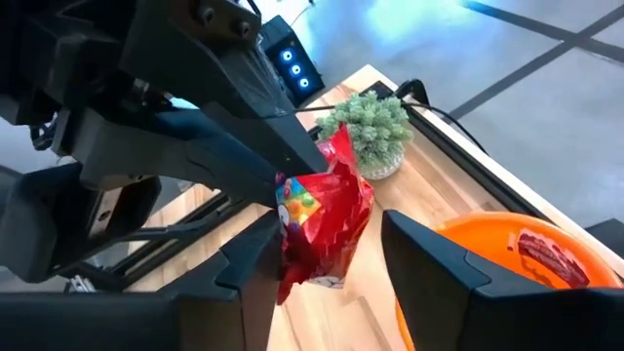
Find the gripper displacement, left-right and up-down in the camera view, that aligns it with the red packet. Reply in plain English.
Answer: Pointing the fingers straight at the red packet calls for a shift of 0.006 m to the left and 0.016 m up.
